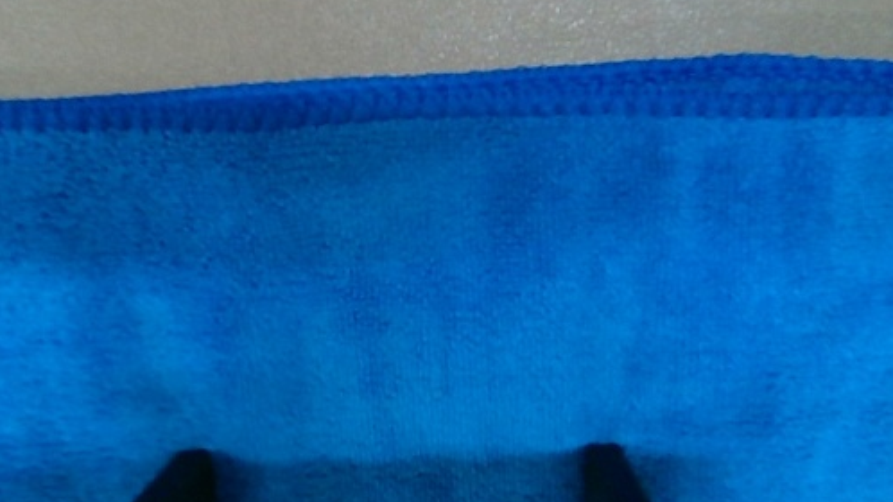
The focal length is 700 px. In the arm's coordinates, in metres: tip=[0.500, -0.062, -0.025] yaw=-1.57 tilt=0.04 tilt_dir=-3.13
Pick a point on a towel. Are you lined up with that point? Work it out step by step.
Towel: pixel (442, 264)
Going straight down, the gripper lands at: (400, 465)
Error right in the image ~ 0.010 m
Error up in the image ~ 0.054 m
Image right, in the arm's axes = (cos(yaw), sin(yaw)) = (cos(-1.57), sin(-1.57)) = (0.001, -1.000)
Image up, in the arm's axes = (-sin(yaw), cos(yaw)) = (1.000, 0.001)
Move = error right * image right + error up * image up = 0.010 * (0.001, -1.000) + 0.054 * (1.000, 0.001) = (0.054, -0.010) m
Target = tip + move = (0.500, -0.062) + (0.054, -0.010) = (0.554, -0.072) m
Distance to move = sqrt(0.054**2 + (-0.010)**2) = 0.055 m
Lined up (within 0.02 m)? 0.055 >= 0.02, so no
